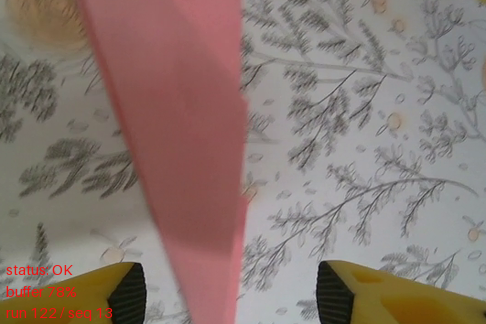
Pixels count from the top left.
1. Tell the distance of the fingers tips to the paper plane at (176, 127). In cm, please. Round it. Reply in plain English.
I'd put it at 8 cm.
